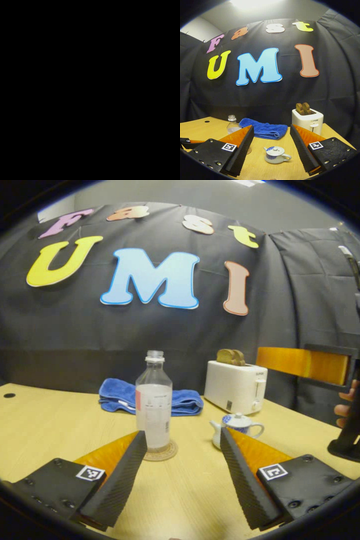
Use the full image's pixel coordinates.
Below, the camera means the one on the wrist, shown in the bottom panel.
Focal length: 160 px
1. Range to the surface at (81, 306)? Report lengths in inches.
I'd estimate 19.3 in.
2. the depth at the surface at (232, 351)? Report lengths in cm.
Estimated at 53.9 cm.
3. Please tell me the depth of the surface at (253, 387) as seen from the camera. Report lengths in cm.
The camera is 45.9 cm from the surface at (253, 387).
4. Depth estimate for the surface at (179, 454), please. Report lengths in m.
Roughly 0.266 m.
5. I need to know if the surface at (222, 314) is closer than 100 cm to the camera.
Yes.
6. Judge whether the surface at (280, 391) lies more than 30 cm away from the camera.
Yes.
